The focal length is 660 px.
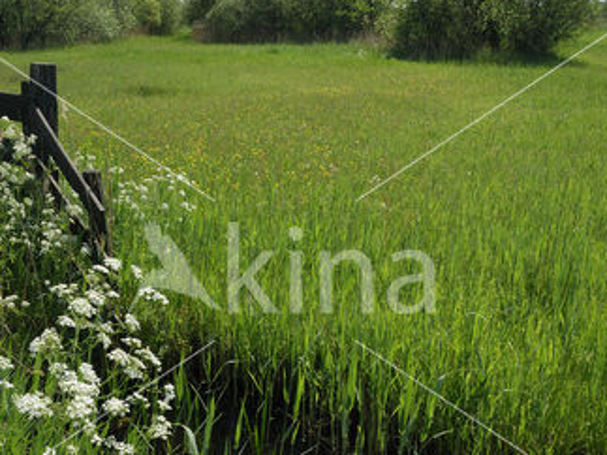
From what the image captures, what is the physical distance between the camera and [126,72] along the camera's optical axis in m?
19.5

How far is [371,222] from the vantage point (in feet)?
19.4

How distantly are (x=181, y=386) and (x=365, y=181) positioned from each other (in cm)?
466

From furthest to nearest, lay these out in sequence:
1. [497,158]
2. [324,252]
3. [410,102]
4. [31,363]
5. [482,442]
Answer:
[410,102] > [497,158] > [324,252] > [31,363] > [482,442]

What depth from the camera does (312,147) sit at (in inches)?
387

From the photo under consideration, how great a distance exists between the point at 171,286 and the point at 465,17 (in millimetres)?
28485

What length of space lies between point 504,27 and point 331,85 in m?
14.0

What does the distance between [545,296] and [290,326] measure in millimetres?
1984

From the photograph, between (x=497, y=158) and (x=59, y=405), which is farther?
(x=497, y=158)

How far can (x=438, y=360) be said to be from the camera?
3896mm

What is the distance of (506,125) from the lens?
494 inches

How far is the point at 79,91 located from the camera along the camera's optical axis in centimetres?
1504

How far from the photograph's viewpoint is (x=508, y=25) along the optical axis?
96.7 ft

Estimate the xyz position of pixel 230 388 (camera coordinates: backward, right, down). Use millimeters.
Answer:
(-4499, -506, 1108)

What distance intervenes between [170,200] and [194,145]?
3192mm

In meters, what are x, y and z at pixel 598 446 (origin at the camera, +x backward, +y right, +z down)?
(-3.43, 1.53, 1.14)

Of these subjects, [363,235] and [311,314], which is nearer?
[311,314]

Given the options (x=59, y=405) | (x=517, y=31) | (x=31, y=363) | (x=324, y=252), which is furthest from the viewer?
(x=517, y=31)

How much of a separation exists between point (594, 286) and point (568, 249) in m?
0.55

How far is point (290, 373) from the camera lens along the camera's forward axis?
4355 mm

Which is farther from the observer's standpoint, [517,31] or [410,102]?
[517,31]

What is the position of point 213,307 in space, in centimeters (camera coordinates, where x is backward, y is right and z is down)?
(-465, -64, 57)

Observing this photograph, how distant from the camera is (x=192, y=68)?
22775mm
